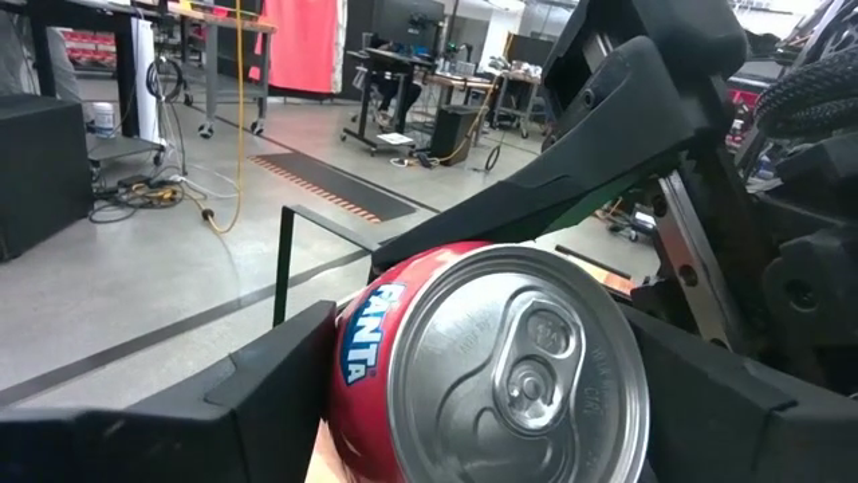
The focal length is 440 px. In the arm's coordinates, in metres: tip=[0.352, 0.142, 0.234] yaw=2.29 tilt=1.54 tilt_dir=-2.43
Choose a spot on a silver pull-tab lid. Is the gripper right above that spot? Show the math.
Silver pull-tab lid: at (489, 369)
Where the gripper would land: (473, 321)
Error right in the picture ≈ -0.003 m
Error up in the picture ≈ -0.033 m
Picture right, in the arm's axes = (cos(yaw), sin(yaw)) = (cos(2.29), sin(2.29)) = (-0.659, 0.752)
Picture up, in the arm's axes = (-sin(yaw), cos(yaw)) = (-0.752, -0.659)
Move = error right × picture right + error up × picture up = -0.003 × (-0.659, 0.752) + (-0.033) × (-0.752, -0.659) = (0.027, 0.019) m
Target = tip + move = (0.352, 0.142) + (0.027, 0.019) = (0.379, 0.161) m
Distance to move = √(0.027² + 0.019²) = 0.033 m
Lined up (within 0.02 m)? 0.033 ≥ 0.02, so no
